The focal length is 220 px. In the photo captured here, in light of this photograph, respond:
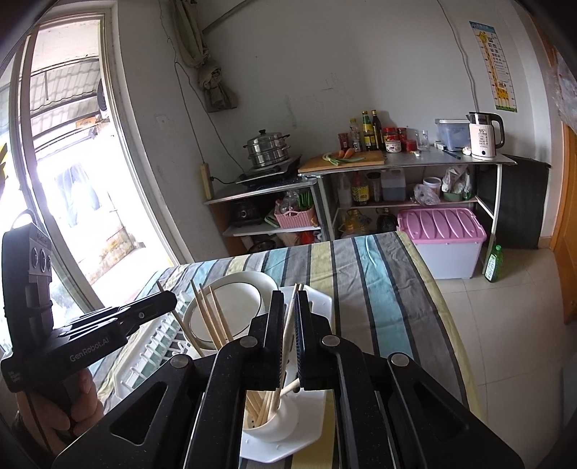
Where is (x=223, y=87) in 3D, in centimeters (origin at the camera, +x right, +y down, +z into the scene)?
(-47.2, -114.9, 131.0)

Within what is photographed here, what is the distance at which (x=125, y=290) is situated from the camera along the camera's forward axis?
6.965ft

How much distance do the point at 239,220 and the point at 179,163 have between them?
564 millimetres

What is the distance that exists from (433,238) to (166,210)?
1.47 m

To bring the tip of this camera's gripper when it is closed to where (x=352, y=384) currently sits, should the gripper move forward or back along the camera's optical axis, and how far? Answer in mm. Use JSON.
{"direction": "back", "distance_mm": 73}

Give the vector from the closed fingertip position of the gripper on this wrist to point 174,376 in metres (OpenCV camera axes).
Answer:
(-0.040, 0.009, -0.070)

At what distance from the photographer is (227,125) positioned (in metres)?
1.50

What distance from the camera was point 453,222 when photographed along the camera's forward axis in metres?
1.03

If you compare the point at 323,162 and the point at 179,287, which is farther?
the point at 323,162

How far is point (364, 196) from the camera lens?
1345 millimetres

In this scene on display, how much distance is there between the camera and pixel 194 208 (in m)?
1.28

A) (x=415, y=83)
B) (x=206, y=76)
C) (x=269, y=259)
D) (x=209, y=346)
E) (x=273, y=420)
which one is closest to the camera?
(x=273, y=420)

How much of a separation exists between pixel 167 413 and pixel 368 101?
1539mm

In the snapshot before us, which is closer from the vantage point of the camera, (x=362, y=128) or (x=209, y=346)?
(x=209, y=346)

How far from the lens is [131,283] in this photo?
2252mm

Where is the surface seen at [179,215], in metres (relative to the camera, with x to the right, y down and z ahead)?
(-0.628, -0.154, 1.180)

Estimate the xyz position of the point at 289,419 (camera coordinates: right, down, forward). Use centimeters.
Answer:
(0.3, 18.1, 17.3)

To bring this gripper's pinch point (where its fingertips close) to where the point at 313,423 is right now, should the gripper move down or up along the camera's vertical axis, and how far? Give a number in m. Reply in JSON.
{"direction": "down", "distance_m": 0.158}

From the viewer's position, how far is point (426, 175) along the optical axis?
121.8 cm

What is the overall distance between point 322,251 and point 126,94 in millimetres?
1292

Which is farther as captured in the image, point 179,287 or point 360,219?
point 360,219

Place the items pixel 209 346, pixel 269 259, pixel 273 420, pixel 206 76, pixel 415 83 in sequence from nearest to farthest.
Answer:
pixel 273 420
pixel 209 346
pixel 269 259
pixel 415 83
pixel 206 76

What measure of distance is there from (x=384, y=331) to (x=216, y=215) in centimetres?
134.4

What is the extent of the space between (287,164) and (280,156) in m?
0.11

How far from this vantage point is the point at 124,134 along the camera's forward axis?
87.1 cm

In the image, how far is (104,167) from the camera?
6.567 ft

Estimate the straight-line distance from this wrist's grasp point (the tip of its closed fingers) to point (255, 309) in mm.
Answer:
194
